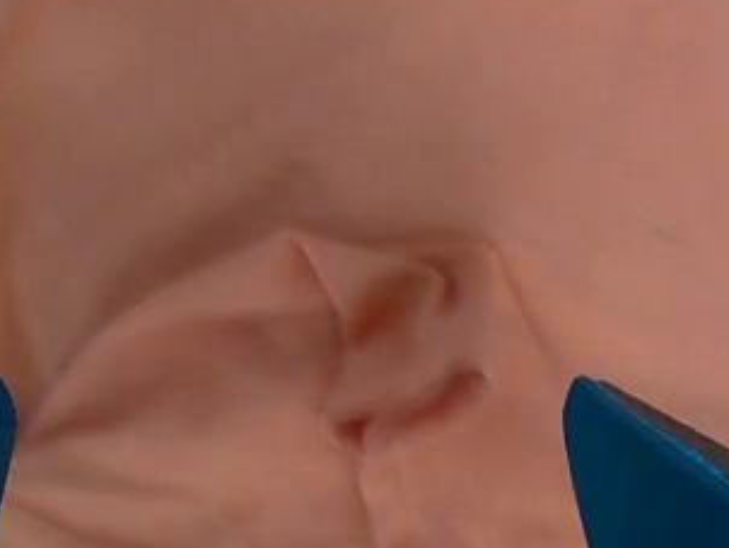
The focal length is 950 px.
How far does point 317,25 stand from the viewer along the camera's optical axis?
0.836 feet

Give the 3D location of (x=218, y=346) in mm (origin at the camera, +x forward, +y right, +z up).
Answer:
(256, -40, -20)

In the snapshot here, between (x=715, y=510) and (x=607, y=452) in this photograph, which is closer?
(x=715, y=510)

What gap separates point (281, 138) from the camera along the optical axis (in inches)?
10.09

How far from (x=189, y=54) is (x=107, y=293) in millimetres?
69

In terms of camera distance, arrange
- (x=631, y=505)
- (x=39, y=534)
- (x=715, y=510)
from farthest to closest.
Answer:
(x=39, y=534), (x=631, y=505), (x=715, y=510)

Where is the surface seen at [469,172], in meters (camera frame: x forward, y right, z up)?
(0.258, 0.028, 0.027)

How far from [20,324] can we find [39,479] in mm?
43

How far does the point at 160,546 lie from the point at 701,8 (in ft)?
0.667

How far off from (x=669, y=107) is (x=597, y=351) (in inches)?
2.66

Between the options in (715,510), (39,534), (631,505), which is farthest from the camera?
(39,534)

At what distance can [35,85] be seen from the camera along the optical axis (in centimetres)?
25.2

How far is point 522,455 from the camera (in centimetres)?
26.3

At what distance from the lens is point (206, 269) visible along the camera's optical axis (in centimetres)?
25.6

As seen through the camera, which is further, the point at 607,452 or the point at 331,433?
the point at 331,433

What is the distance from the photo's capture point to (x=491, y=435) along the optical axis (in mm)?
262

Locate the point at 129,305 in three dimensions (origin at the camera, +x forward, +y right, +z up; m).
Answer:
(0.255, -0.065, -0.009)

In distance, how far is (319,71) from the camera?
256mm

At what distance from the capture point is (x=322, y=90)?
256 millimetres

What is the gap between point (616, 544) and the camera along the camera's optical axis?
0.427ft

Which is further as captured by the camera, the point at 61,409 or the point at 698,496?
the point at 61,409

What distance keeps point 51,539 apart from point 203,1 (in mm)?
149

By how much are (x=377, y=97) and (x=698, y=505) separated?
0.562 feet
